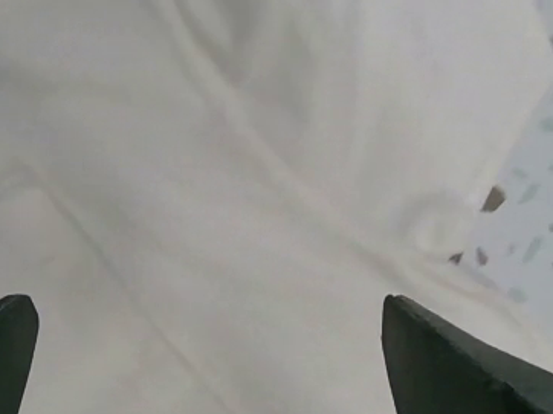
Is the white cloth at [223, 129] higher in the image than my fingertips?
Yes.
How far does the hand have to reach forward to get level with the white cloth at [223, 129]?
Looks like 5.5 inches.
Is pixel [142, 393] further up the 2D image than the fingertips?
No.
